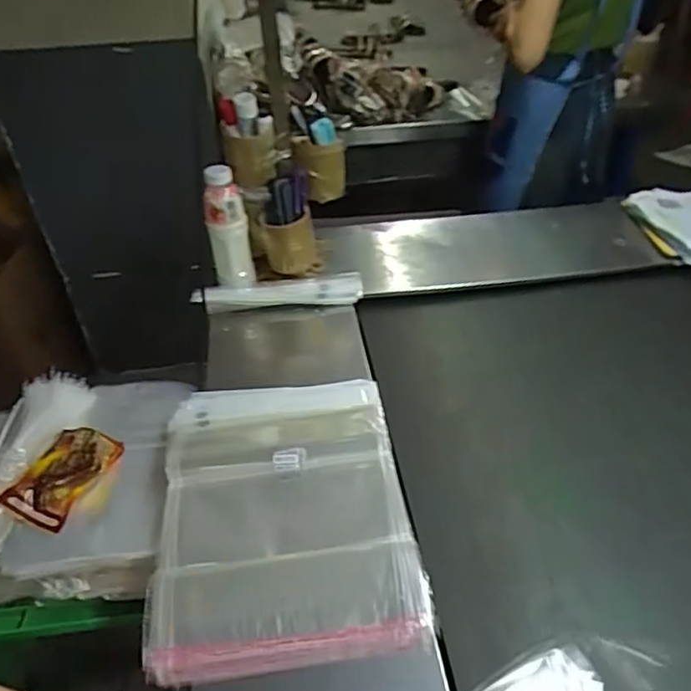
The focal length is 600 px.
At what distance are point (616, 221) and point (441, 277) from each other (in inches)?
14.99

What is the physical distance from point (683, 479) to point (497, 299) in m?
0.406

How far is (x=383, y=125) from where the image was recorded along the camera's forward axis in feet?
5.295

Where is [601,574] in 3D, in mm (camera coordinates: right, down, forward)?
(288, 257, 671)

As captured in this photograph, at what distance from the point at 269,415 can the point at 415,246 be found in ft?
1.638

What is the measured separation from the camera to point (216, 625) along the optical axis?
592mm

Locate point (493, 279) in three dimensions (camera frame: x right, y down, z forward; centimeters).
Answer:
(26.0, -11.6, 106.3)

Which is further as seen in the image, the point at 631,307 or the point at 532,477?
the point at 631,307

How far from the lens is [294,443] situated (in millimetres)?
753

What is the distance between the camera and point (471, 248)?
1.108m

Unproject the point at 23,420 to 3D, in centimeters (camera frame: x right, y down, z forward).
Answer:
(-45.1, 10.5, 84.3)

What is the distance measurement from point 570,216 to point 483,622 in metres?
0.814

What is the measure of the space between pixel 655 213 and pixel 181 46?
44.03 inches

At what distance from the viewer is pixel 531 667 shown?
40.2cm

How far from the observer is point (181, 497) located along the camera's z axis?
0.712m

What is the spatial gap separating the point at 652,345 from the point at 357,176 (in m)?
1.085

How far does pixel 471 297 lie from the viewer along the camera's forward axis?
1039 millimetres

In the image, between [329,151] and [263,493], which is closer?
[263,493]

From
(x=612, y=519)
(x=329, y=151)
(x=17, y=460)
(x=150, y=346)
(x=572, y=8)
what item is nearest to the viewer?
(x=612, y=519)

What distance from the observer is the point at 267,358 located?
3.901 feet

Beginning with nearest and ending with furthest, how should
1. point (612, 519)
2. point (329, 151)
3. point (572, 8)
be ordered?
point (612, 519), point (329, 151), point (572, 8)

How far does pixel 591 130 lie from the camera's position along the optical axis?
1.416 meters

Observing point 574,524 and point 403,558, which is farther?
point 574,524
